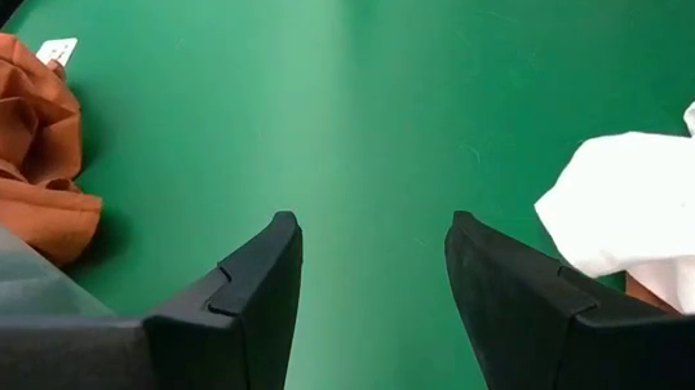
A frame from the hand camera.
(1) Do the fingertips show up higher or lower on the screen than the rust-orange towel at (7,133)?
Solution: Lower
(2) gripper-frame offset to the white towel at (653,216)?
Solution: 13.9cm to the right / 3.5cm down / 7.7cm forward
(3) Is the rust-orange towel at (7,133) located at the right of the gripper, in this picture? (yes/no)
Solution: No
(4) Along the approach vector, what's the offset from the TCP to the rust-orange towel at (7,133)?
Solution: Around 16.0cm
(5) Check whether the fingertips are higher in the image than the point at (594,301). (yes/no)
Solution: Yes
